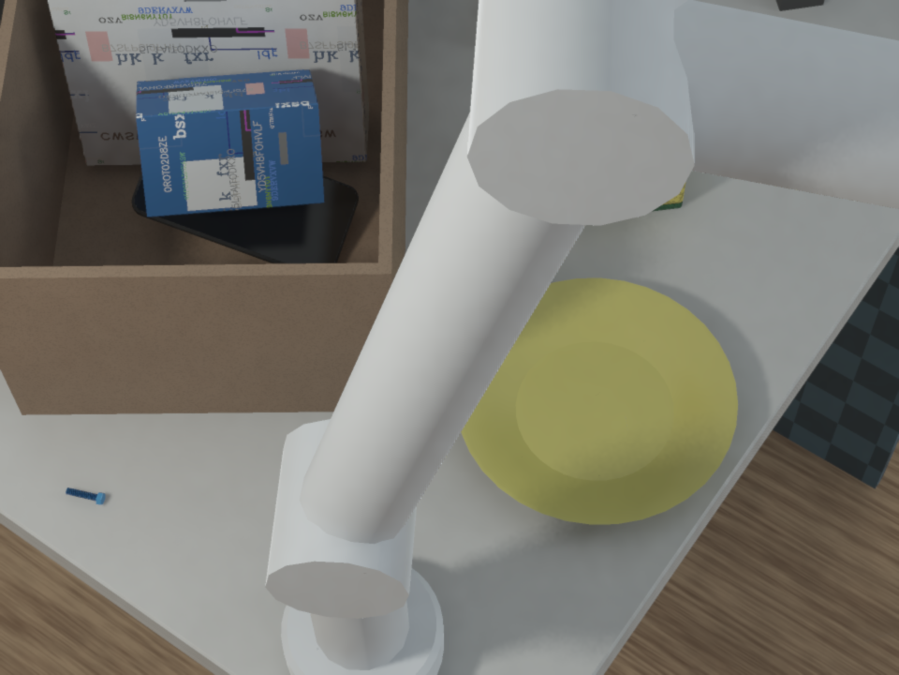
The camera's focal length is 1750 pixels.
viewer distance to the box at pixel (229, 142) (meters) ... 1.15
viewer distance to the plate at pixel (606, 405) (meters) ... 1.18
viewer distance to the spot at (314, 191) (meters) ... 1.17
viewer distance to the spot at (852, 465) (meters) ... 2.17
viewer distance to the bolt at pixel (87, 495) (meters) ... 1.15
